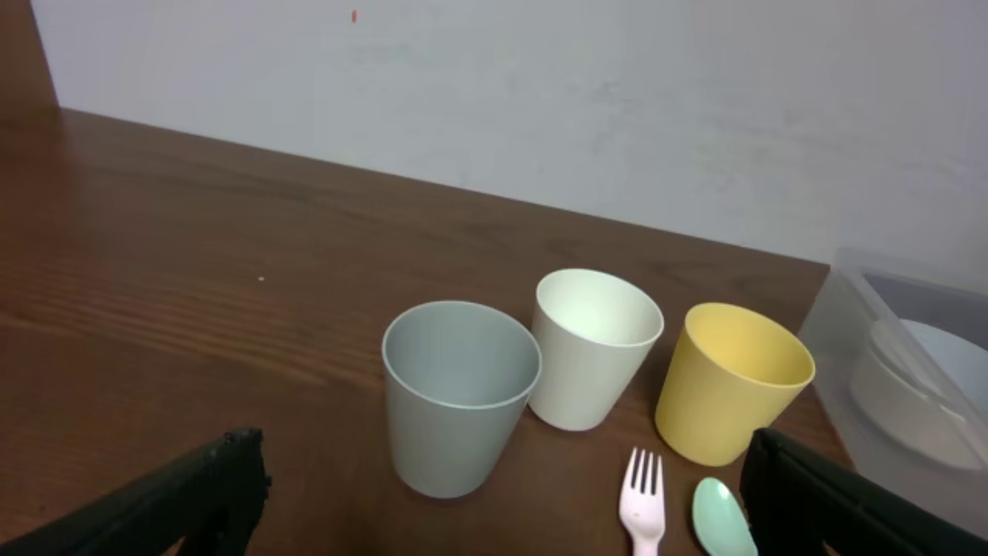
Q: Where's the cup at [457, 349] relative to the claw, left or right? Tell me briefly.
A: Should be left.
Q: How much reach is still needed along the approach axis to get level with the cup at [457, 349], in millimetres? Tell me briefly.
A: 169 mm.
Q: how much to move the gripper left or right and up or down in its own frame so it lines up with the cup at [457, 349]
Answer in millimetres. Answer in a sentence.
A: The gripper should go 22 mm to the left and 90 mm down.
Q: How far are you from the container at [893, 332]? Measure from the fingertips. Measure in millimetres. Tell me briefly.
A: My estimate: 342 mm.
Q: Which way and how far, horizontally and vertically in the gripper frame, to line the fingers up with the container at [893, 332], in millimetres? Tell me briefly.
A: Move 256 mm to the right and 101 mm down.
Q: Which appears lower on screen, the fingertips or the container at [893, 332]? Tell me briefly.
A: In the image, the fingertips appear lower than the container at [893, 332].
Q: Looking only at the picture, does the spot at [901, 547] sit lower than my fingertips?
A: Yes.
